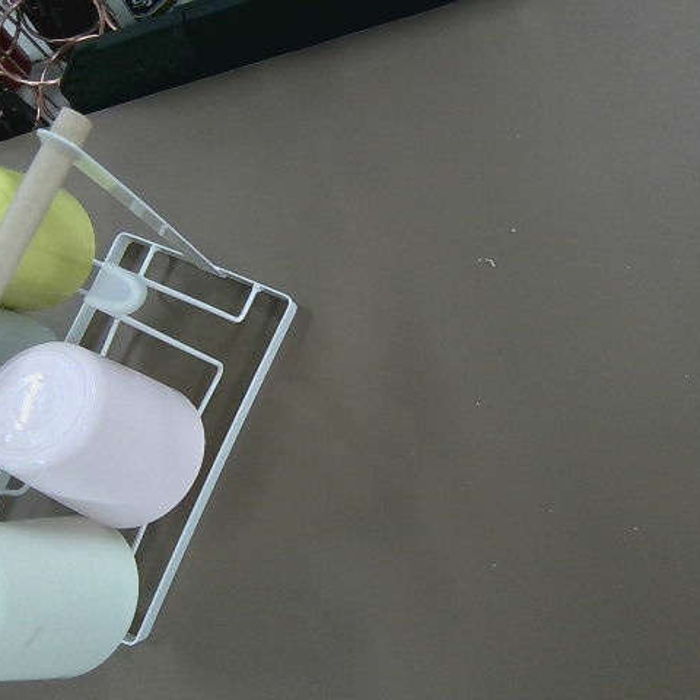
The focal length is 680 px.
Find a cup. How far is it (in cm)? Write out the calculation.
Position in the image: (94, 433)
Edge pixels: (57, 499), (123, 366)
Size in the image = √((123 - 57)² + (499 - 366)²) = 148 px
Real size ≈ 6.4 cm
Distance from the camera = focal length × real size / size in the image = 680 × 6.4 / 148 = 29.4 cm
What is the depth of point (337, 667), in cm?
39.3
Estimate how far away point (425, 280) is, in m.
0.437
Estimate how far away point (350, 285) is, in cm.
44.3
